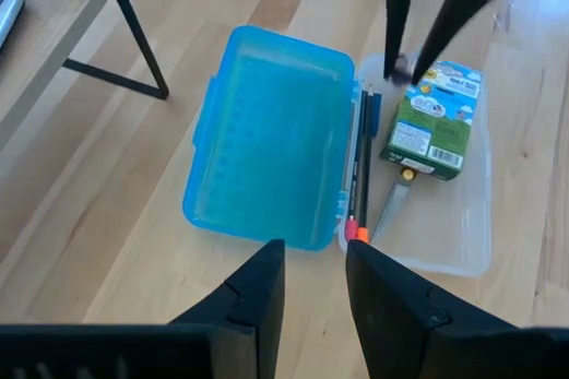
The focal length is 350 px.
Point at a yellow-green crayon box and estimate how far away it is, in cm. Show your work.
Position in the image: (434, 118)
Endpoints: (399, 104), (469, 128)
Size in the image = sqrt((469 - 399)**2 + (128 - 104)**2) = 74 px
Physical size ~ 7.1 cm
Distance = focal length * physical size / size in the image = 350 * 7.1 / 74 = 33.6 cm
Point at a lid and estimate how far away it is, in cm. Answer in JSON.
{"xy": [271, 138], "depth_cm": 36.1}
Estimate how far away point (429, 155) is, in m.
0.329
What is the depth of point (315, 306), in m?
0.318
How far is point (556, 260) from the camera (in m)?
0.342
